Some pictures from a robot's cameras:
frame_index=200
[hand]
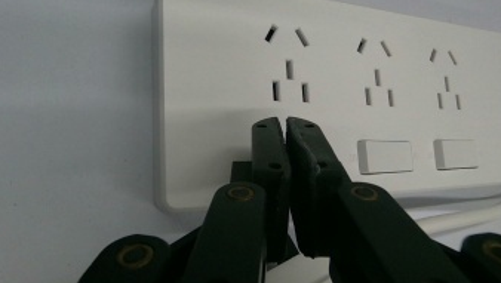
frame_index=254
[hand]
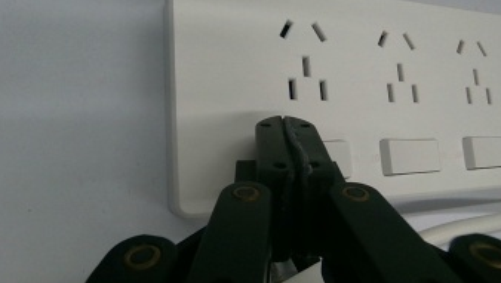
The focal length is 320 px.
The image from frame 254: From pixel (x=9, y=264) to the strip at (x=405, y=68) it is 0.165m.
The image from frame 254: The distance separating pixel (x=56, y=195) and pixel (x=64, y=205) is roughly 0.004m.
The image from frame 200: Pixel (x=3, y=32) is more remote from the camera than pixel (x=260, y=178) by 0.043m.
